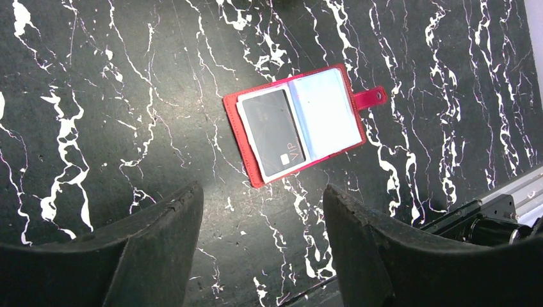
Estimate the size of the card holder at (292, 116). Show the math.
True span ≈ 18.0 cm
Edges: (237, 143), (385, 94)
Span in pixels = sqrt((385 - 237)^2 + (143 - 94)^2) = 156 px
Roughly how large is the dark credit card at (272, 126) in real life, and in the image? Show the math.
True span ≈ 8.4 cm
Edges: (262, 95), (286, 168)
Span in pixels = sqrt((286 - 262)^2 + (168 - 95)^2) = 77 px
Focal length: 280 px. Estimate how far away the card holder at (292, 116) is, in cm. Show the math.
Distance = focal length * true span / span in pixels = 280 * 18.0 / 156 = 32.3 cm
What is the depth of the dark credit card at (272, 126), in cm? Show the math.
Distance = focal length * true span / span in pixels = 280 * 8.4 / 77 = 30.5 cm
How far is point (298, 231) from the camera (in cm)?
32.3
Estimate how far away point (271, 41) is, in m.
0.310
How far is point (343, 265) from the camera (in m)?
0.110
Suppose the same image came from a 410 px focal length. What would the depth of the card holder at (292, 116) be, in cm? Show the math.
Distance = focal length * true span / span in pixels = 410 * 18.0 / 156 = 47.3 cm
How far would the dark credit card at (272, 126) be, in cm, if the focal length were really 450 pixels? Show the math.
Distance = focal length * true span / span in pixels = 450 * 8.4 / 77 = 49.1 cm
